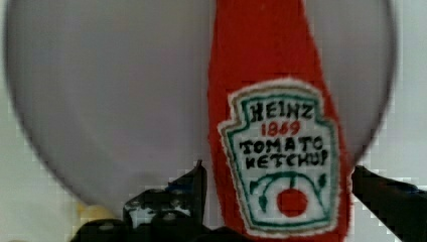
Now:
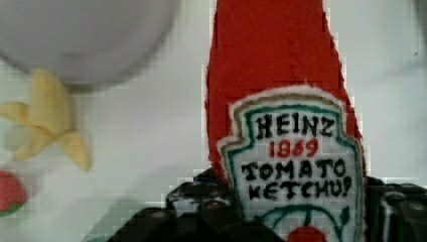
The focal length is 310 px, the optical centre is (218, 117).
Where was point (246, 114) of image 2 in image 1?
moved
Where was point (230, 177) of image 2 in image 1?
moved
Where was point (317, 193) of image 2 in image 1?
moved
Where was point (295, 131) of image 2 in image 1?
moved
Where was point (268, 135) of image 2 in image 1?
moved
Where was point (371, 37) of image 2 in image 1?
out of view
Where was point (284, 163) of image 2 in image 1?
moved
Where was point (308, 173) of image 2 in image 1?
moved
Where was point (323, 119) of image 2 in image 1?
moved
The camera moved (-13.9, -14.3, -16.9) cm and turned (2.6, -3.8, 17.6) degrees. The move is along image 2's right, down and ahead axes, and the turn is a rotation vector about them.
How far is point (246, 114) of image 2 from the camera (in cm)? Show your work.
Match in image 1: it moved, so can't triangulate
Depth by eye ≈ 13.2 cm
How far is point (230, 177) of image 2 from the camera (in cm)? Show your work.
Match in image 1: it moved, so can't triangulate
Depth by eye ≈ 13.1 cm
